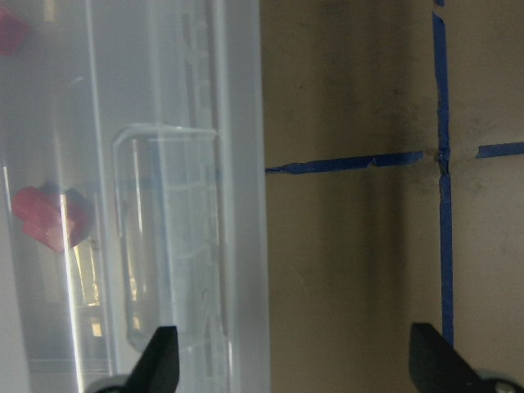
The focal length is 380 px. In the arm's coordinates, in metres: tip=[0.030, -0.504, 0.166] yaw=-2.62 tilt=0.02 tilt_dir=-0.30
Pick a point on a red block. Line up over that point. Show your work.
Red block: at (8, 40)
Going straight down, the gripper lands at: (281, 248)
Gap right in the picture ≈ -0.217 m
Gap up in the picture ≈ 0.176 m
Picture right, in the arm's axes = (cos(yaw), sin(yaw)) = (cos(-2.62), sin(-2.62)) = (-0.867, -0.498)
Picture up, in the arm's axes = (-sin(yaw), cos(yaw)) = (0.498, -0.867)
Move = gap right × picture right + gap up × picture up = -0.217 × (-0.867, -0.498) + 0.176 × (0.498, -0.867) = (0.276, -0.045) m
Target = tip + move = (0.030, -0.504) + (0.276, -0.045) = (0.306, -0.549) m
Length of the move = √(0.276² + (-0.045)²) = 0.280 m
Lined up already (within 0.02 m)? 0.280 ≥ 0.02, so no
